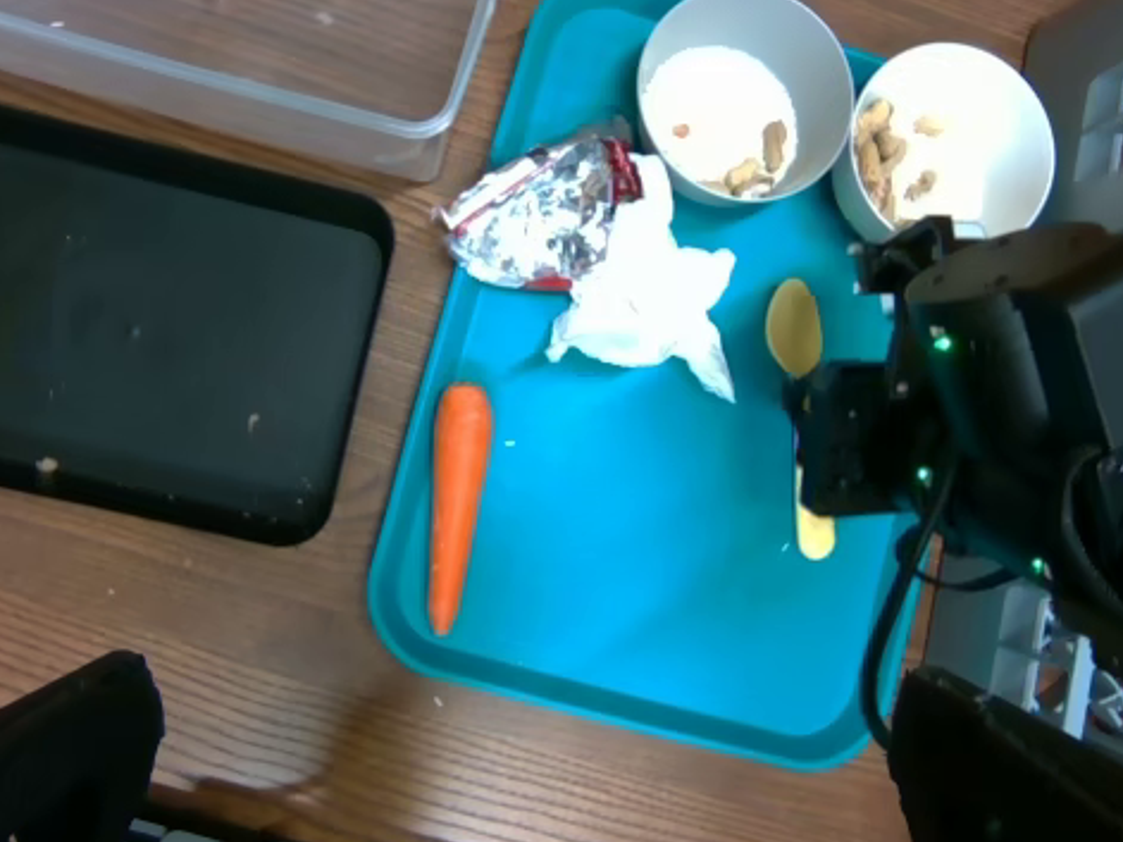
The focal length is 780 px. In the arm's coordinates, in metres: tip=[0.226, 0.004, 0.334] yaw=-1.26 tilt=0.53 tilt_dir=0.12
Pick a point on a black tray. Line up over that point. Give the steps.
Black tray: pixel (96, 301)
Where the gripper would land: (455, 521)
Offset right in the picture ≈ -0.197 m
Offset up in the picture ≈ 0.116 m
Picture right, in the arm's axes = (cos(yaw), sin(yaw)) = (cos(-1.26), sin(-1.26)) = (0.306, -0.952)
Picture up, in the arm's axes = (-sin(yaw), cos(yaw)) = (0.952, 0.306)
Move = offset right · picture right + offset up · picture up = -0.197 · (0.306, -0.952) + 0.116 · (0.952, 0.306) = (0.050, 0.223) m
Target = tip + move = (0.226, 0.004) + (0.050, 0.223) = (0.276, 0.227) m
Distance to move = √(0.050² + 0.223²) = 0.229 m
Lined up to begin with (within 0.02 m)? 0.229 ≥ 0.02, so no
